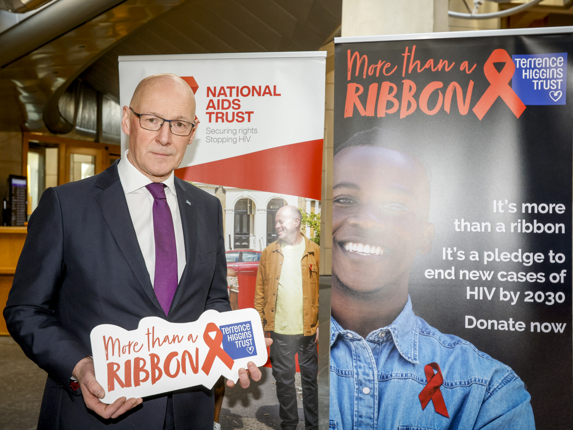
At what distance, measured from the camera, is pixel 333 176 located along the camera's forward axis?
219 centimetres

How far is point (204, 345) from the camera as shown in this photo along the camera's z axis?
137cm

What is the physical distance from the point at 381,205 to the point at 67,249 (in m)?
1.40

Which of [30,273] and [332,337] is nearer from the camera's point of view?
[30,273]

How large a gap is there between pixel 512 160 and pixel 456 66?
0.51 metres

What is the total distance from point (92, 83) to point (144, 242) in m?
8.58

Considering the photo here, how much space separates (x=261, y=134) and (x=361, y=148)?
1.82ft

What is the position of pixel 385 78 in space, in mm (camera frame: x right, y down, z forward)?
(488, -673, 2183)

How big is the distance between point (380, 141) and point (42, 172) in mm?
8120

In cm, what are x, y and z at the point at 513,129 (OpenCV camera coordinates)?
(105, -40, 205)

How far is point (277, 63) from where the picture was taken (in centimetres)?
236

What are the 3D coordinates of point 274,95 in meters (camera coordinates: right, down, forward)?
(-0.06, -0.64, 2.38)

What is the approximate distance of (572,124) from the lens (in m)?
1.96

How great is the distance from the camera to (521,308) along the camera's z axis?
6.70 feet

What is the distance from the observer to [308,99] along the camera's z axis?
235 centimetres

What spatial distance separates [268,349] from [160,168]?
1295mm

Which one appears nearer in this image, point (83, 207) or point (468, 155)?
point (83, 207)

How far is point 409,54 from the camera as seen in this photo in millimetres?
2159

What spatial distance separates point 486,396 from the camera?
2047mm

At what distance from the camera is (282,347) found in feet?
7.74

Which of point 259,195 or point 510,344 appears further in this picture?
point 259,195
